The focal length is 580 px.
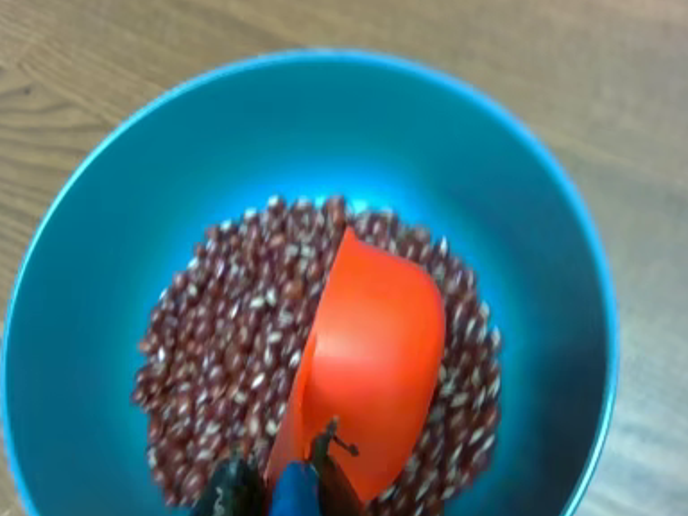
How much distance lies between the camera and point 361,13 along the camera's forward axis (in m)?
0.32

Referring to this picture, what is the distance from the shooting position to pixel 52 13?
357 mm

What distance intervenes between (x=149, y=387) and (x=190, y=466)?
3.4 centimetres

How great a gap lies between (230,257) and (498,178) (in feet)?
0.34

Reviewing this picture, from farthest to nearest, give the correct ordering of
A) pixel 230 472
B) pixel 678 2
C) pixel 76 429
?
1. pixel 678 2
2. pixel 76 429
3. pixel 230 472

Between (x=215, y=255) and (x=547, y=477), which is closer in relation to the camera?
(x=547, y=477)

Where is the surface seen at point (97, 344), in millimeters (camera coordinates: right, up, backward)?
(-87, -31, -198)

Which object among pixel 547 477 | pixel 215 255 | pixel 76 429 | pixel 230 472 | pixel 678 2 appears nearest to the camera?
pixel 230 472

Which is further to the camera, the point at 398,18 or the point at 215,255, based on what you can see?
the point at 398,18

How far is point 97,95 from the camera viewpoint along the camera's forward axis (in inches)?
12.89

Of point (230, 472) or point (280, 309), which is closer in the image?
point (230, 472)

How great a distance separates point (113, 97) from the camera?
0.33 meters

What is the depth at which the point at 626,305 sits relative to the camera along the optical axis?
0.800 ft

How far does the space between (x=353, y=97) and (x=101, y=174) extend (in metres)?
0.09

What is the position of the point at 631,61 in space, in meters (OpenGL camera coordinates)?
(0.132, 0.091, -0.282)

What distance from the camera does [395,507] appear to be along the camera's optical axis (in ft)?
0.59

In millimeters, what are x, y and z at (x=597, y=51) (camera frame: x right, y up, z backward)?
(119, 98, -287)

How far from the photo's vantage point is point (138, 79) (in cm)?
32.6

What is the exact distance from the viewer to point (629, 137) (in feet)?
0.88

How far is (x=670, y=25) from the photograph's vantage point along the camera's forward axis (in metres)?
0.28

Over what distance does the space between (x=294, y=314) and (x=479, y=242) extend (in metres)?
0.07
